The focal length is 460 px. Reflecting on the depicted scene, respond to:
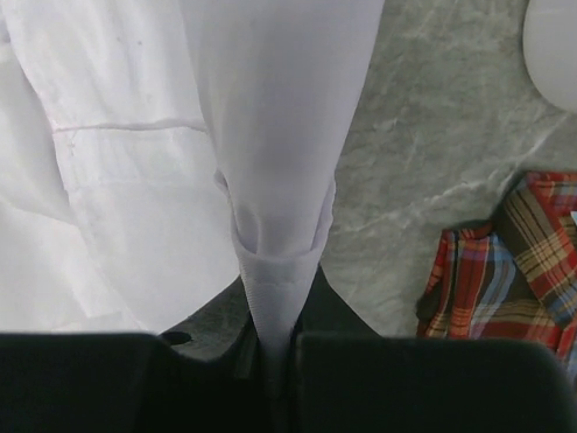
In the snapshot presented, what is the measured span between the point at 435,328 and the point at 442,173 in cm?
12.0

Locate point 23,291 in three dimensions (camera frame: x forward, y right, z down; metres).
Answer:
(0.248, -0.140, 0.039)

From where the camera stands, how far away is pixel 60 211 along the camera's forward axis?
0.769 ft

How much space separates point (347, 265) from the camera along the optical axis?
1.072 feet

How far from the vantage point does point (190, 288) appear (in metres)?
0.260

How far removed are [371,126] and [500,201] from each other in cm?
14.0

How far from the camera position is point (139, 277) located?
0.253m

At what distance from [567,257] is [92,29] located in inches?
13.91

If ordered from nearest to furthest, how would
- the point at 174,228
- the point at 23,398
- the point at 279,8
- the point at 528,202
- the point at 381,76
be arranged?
1. the point at 23,398
2. the point at 279,8
3. the point at 174,228
4. the point at 381,76
5. the point at 528,202

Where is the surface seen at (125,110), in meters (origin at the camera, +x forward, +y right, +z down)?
(0.218, -0.077, -0.050)

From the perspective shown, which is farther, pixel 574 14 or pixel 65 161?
pixel 574 14

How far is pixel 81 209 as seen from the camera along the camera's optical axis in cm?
23.3

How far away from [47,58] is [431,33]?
0.220 metres

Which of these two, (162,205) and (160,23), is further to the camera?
(162,205)

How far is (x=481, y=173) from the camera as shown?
33.9 centimetres

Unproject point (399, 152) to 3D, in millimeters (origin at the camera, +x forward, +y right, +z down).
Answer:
(307, 75, -44)

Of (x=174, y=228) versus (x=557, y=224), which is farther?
(x=557, y=224)

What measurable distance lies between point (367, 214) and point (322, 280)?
0.213m

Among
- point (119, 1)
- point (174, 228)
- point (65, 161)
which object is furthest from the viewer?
point (174, 228)

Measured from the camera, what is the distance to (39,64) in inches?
8.10

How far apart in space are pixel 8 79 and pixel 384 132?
21.0 centimetres

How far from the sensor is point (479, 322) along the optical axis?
35.2 cm

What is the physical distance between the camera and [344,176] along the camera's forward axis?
29.9 centimetres
